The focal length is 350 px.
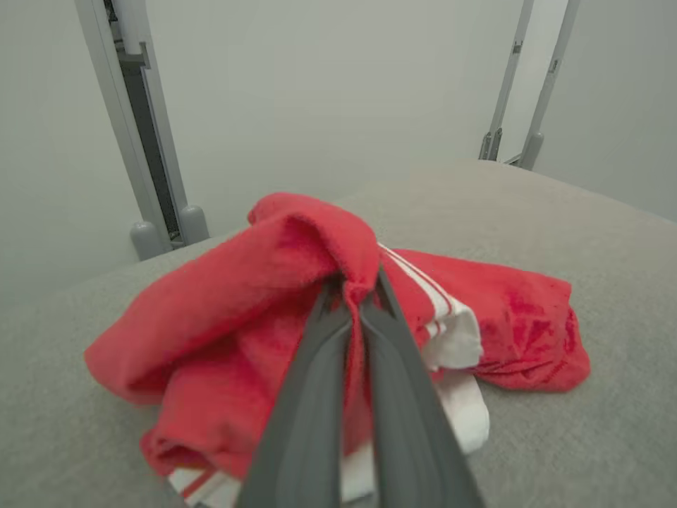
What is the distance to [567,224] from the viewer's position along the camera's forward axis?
1.264 feet

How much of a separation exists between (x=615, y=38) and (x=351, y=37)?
732mm

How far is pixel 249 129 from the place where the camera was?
26.20 inches

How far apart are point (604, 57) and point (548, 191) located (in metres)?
0.75

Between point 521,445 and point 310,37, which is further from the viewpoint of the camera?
point 310,37

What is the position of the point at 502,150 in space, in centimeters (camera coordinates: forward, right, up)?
(121.6, 59.4, 37.5)

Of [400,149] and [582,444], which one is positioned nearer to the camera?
[582,444]

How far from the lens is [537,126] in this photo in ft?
3.78

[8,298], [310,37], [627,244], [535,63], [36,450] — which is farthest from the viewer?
[535,63]

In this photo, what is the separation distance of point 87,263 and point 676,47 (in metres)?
1.28

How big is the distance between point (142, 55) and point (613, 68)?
110.7cm

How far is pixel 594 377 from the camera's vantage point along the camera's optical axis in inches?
8.45

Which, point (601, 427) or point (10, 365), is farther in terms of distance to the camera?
point (10, 365)

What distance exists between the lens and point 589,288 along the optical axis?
288 mm

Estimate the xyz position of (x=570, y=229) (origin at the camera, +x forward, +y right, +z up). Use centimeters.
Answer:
(37.7, 26.8, 2.9)

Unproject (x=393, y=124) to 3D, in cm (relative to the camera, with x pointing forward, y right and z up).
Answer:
(86.9, 14.1, 32.4)

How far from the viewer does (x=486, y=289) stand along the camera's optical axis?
0.23m

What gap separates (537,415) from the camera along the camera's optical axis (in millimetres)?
192

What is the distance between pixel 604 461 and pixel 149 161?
26.76 inches

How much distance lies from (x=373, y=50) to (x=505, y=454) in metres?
0.78

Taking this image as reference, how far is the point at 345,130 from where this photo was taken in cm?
79.1

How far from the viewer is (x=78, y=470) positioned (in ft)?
0.53

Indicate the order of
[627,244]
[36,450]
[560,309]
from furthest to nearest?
[627,244] → [560,309] → [36,450]
